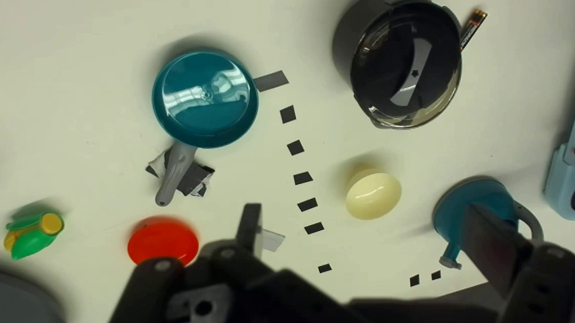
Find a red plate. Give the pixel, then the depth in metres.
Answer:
[162,240], 0.515 metres

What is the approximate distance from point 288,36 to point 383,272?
1.464 feet

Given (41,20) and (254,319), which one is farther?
(41,20)

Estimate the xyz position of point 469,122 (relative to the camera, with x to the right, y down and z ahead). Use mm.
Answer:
(250, -54, 514)

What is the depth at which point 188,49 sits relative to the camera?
0.399 m

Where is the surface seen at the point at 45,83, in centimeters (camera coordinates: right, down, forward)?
(-25.2, -8.2, 39.2)

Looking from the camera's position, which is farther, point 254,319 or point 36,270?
point 36,270

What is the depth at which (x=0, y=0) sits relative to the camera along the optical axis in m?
0.347

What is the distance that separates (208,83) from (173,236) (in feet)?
0.747

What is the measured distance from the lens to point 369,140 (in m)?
0.501

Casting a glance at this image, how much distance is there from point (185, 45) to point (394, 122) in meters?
0.233

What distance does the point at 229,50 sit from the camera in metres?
0.407

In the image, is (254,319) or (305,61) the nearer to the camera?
(254,319)

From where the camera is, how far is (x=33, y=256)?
0.508 meters

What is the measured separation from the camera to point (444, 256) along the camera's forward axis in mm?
601

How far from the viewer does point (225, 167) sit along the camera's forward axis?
48.5cm

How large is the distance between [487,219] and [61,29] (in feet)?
1.324

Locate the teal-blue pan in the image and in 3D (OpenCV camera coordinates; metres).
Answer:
[205,98], at (-0.093, -0.072, 0.426)

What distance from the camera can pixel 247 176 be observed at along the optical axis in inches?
19.64
